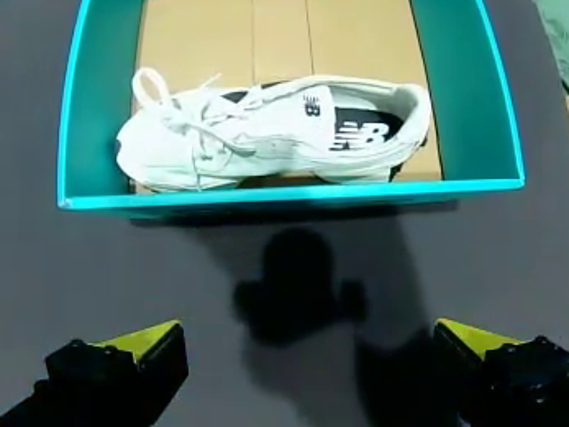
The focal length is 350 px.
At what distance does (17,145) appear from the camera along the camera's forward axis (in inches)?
13.89

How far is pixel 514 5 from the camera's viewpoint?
15.91 inches

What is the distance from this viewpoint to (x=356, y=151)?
0.271 m

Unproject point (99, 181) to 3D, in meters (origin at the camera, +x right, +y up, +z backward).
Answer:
(-0.166, 0.027, -0.280)

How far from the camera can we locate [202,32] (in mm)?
367

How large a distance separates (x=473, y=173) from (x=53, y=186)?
1.541ft

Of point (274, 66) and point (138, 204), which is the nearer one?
point (138, 204)

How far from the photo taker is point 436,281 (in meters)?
0.370

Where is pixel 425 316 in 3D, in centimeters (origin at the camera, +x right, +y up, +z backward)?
(16.1, -12.0, -36.6)

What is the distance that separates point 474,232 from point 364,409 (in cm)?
25.1

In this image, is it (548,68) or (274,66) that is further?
(548,68)

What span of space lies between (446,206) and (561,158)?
9.17 inches

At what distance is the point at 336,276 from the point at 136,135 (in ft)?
0.805

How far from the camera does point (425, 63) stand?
1.234 feet

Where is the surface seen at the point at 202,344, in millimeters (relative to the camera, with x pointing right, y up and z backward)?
(-90, -141, -352)

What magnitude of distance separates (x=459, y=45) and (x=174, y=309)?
0.409 meters

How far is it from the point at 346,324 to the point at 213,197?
0.221 metres

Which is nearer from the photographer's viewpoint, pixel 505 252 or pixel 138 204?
pixel 138 204

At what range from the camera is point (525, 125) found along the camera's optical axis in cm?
39.0

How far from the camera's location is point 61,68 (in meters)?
0.362

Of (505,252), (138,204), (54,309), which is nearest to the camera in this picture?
(138,204)

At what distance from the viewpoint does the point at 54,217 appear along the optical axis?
1.152 ft

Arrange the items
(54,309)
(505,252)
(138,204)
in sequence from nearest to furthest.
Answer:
(138,204) → (54,309) → (505,252)
